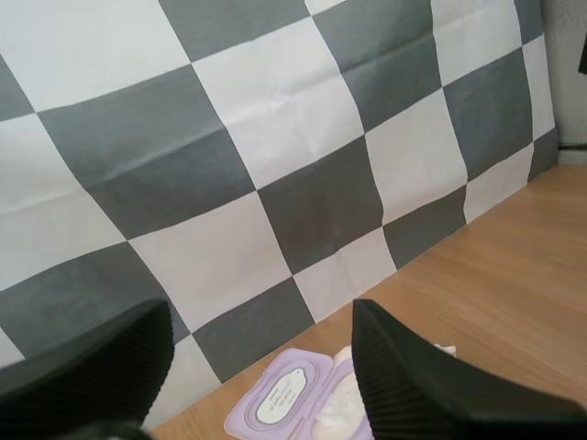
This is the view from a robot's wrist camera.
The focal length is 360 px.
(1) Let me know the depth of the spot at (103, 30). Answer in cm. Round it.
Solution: approximately 34 cm
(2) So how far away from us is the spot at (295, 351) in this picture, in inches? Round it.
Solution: approximately 15 in
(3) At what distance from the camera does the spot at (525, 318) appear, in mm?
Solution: approximately 397 mm
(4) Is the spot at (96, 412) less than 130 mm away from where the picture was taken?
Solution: yes
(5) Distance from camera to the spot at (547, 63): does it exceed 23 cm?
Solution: yes
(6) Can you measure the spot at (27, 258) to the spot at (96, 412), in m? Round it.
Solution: approximately 0.37 m
